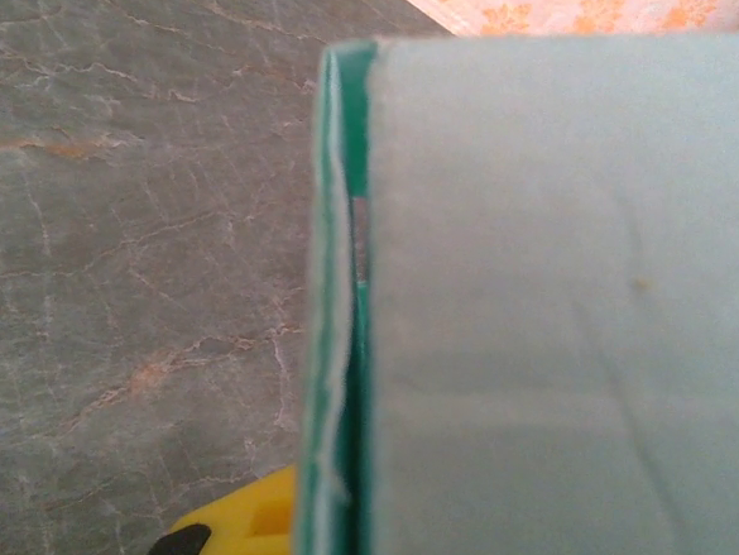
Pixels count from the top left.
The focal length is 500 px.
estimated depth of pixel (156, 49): 248 mm.
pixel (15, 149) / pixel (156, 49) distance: 92 mm.
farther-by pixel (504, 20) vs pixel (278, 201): 208 mm.
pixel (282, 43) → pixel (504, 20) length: 267 mm.
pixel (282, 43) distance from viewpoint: 313 mm.
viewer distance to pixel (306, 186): 287 mm.
